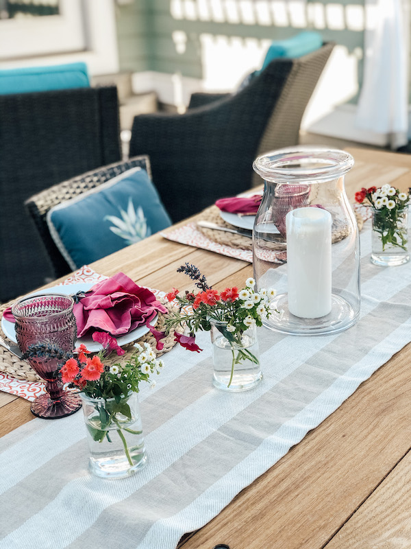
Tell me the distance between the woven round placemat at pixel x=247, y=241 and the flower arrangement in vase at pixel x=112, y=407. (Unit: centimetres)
72.7
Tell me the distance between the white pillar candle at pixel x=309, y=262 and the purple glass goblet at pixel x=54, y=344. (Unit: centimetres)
41.4
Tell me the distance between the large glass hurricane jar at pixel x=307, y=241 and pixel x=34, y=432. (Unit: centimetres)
50.1
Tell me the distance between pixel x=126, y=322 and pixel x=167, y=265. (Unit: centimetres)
32.6
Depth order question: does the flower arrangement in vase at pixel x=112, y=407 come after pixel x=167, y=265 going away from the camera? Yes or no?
No.
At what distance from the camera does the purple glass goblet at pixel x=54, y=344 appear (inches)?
54.9
